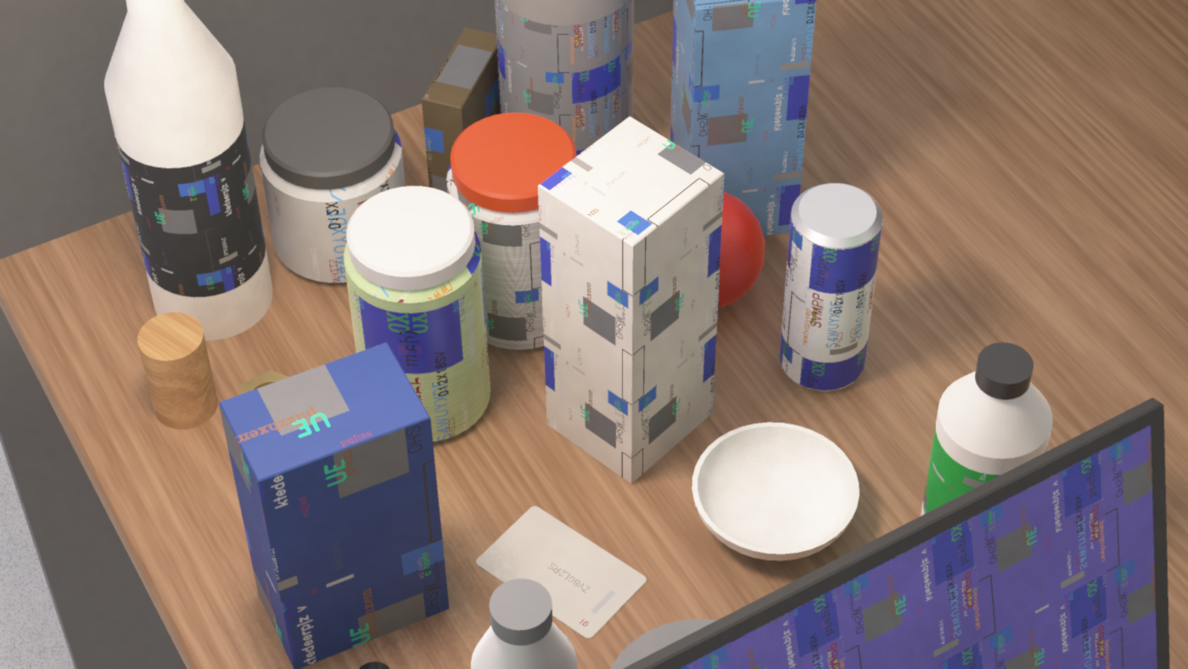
Depth of the jar at (x=325, y=173) from the viewer? In meters, please. Just the number. -> 1.36
Quick one: how much further out is the point at (x=227, y=237) than the point at (x=1077, y=618)? In meters, please. Just the number. -> 0.23
Estimate the camera's range to the box at (x=630, y=295). In meters, please. Just the number. -> 1.20
What's the camera depth reading for the bowl at (x=775, y=491)? In meters, please. Just the number. -> 1.31
So how far away from us is the point at (x=703, y=416) in this picture? In meters, please. Just the number. -> 1.35
